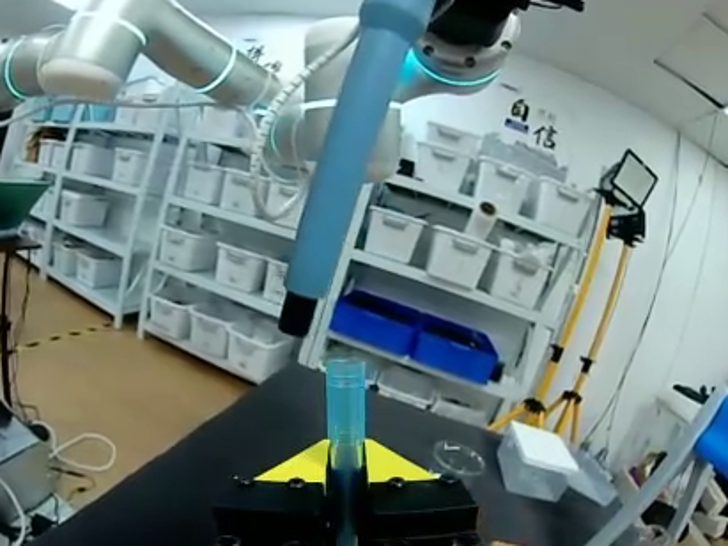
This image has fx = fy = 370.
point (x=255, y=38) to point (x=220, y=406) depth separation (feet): 2.5
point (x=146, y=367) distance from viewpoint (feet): 6.0
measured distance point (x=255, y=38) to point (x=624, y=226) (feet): 9.6
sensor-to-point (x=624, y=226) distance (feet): 5.6
